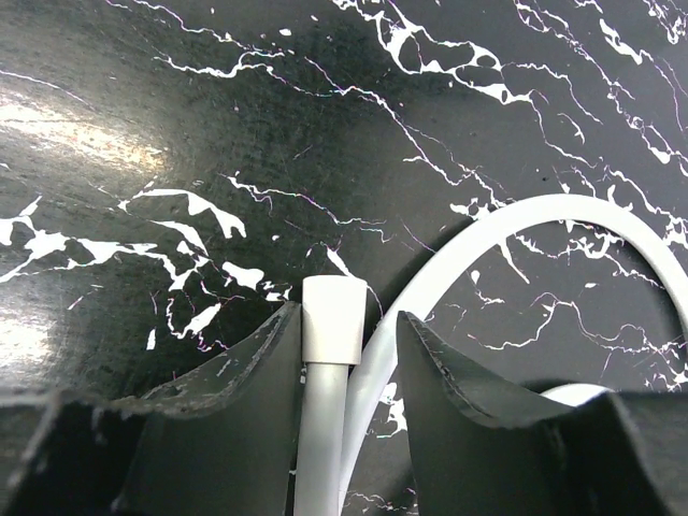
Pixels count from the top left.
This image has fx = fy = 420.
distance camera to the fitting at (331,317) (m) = 0.14
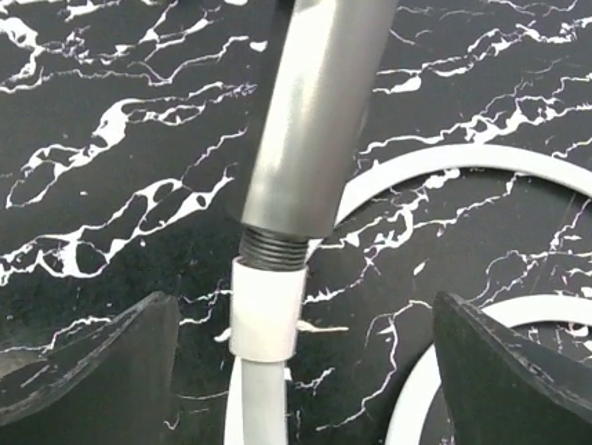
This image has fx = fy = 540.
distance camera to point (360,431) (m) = 0.24
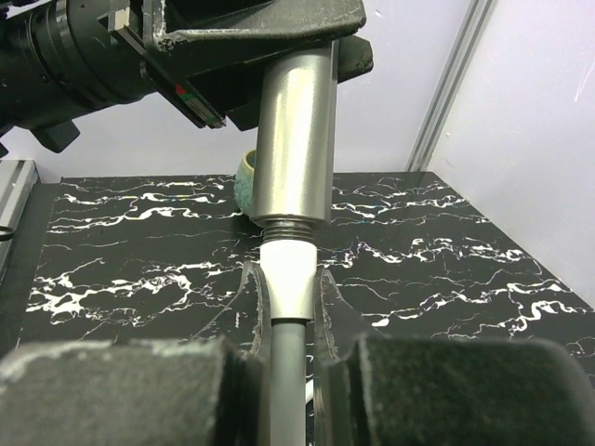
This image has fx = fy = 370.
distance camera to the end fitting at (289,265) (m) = 0.13
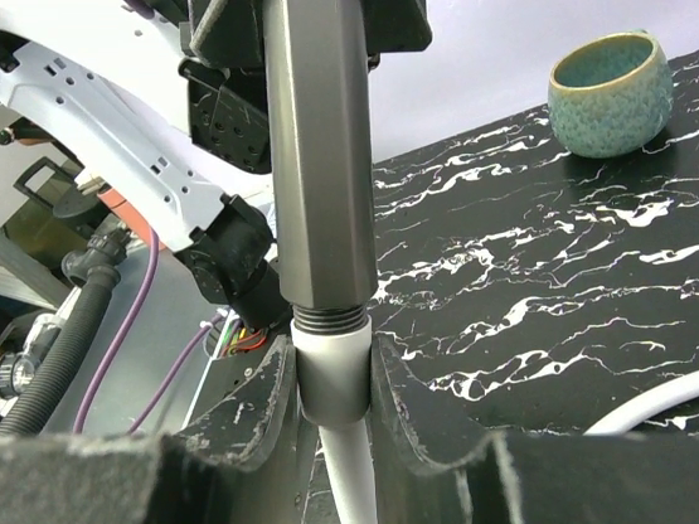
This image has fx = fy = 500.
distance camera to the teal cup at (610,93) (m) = 0.43
